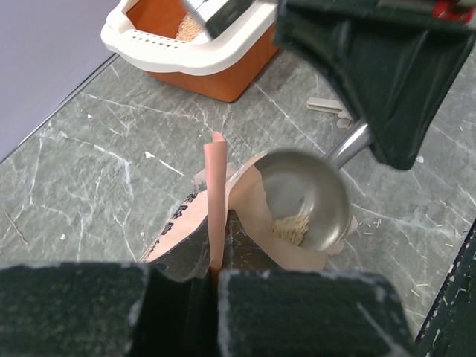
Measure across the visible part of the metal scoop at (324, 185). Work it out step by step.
Real size ≈ 5.9 cm
Edges: (314, 154), (343, 237)
Size in the image = sqrt((343 - 314)^2 + (237 - 154)^2) = 88 px
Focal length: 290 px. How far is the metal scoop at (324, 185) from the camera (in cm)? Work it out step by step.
Distance from the camera = focal length * real size / size in the image = 290 * 5.9 / 88 = 19.4 cm
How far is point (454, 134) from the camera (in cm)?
35.2
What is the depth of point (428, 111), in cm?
16.5
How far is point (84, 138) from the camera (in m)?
0.542
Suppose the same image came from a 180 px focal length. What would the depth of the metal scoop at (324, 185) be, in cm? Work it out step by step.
Distance from the camera = focal length * real size / size in the image = 180 * 5.9 / 88 = 12.1 cm
